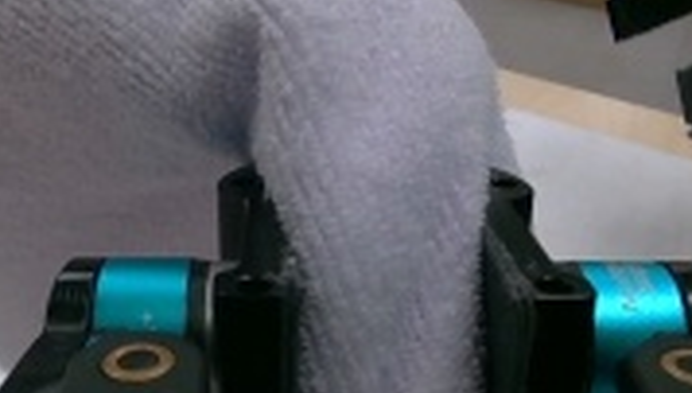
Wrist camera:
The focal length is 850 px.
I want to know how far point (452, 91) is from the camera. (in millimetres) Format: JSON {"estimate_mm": 94}
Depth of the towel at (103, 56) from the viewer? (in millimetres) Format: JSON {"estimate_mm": 91}
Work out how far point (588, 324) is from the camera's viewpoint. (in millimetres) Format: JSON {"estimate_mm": 79}
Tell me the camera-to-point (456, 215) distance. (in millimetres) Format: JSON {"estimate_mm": 90}
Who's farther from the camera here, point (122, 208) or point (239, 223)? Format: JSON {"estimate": "point (122, 208)"}
